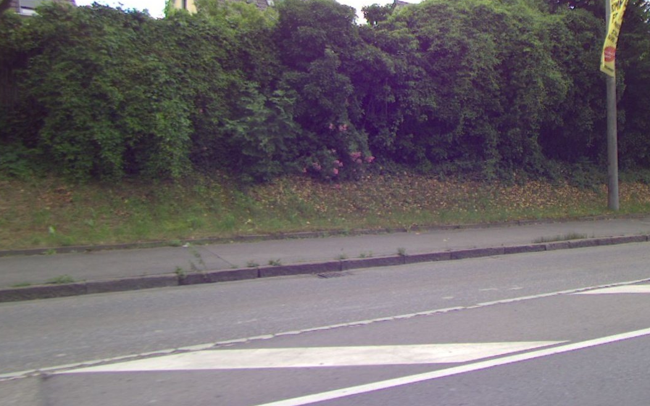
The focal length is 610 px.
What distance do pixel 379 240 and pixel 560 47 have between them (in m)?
9.79

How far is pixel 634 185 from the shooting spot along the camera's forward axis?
19.9 meters

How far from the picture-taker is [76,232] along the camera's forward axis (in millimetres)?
10773

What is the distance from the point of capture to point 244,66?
14161 millimetres

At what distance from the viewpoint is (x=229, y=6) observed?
14977 millimetres

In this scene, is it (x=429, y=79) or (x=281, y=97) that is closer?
(x=281, y=97)

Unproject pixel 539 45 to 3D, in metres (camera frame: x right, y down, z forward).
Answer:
(5.92, -4.15, 16.06)

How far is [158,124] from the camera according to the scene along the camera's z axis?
40.6 ft

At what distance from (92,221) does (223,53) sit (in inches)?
191

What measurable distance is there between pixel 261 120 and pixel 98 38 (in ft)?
12.2

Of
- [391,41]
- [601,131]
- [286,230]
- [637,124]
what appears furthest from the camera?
[637,124]

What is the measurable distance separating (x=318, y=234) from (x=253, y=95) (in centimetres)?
368

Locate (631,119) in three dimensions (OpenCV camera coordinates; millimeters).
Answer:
(10576, -2733, 19906)

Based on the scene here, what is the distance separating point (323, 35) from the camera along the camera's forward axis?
14103mm

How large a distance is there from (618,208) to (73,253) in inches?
545

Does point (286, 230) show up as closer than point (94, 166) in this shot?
Yes

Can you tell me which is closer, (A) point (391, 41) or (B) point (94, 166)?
(B) point (94, 166)

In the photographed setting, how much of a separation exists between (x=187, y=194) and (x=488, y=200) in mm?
7545

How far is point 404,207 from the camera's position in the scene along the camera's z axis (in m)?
14.1

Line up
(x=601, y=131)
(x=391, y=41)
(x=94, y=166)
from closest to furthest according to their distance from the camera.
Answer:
(x=94, y=166), (x=391, y=41), (x=601, y=131)

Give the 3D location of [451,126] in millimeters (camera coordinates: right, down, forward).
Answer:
(3445, -1978, 16177)

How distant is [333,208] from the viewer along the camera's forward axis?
13.6 metres

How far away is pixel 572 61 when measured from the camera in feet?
56.4
